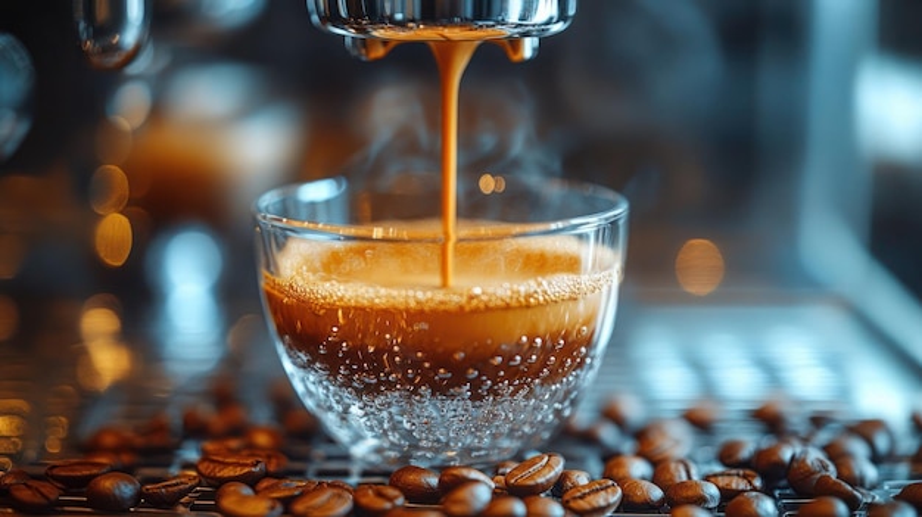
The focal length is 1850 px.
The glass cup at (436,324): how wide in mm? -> 62mm
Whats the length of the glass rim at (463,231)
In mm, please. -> 67mm
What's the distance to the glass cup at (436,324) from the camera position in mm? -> 320mm
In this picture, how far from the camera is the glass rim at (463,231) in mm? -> 321mm
